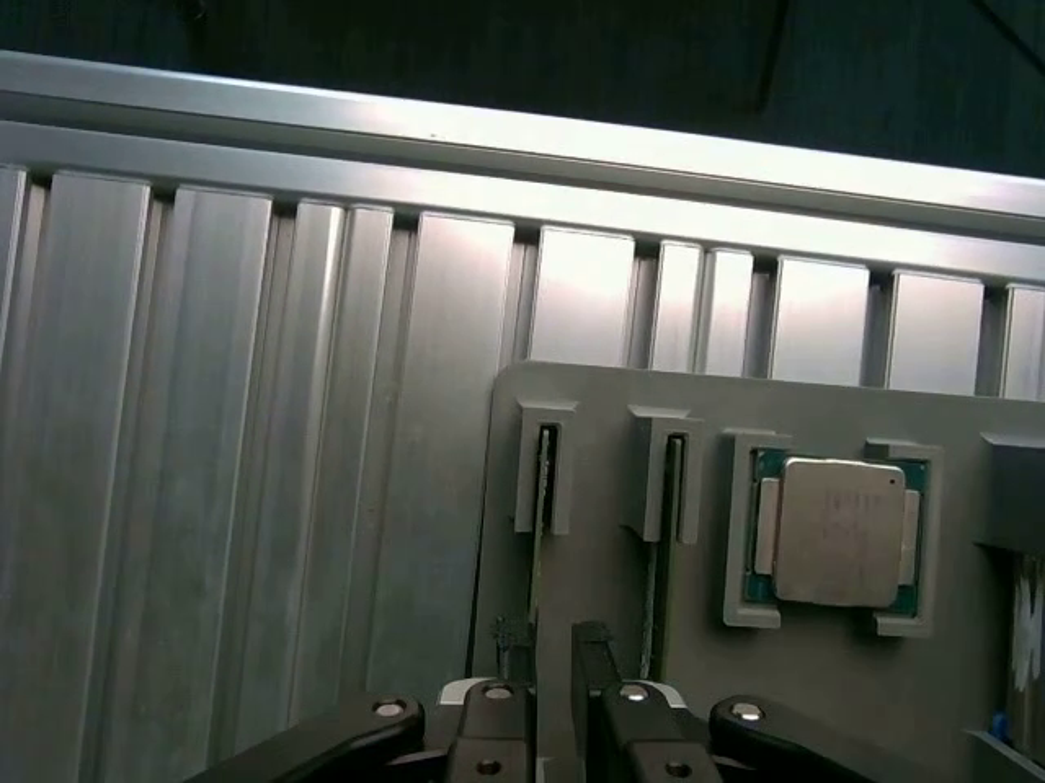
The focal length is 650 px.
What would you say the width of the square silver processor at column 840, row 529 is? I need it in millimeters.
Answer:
38 mm.
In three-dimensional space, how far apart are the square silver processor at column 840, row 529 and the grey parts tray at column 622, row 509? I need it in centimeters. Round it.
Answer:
6 cm.
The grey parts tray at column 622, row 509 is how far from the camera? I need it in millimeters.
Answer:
201 mm.
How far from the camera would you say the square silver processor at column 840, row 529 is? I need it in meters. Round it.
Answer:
0.19 m.
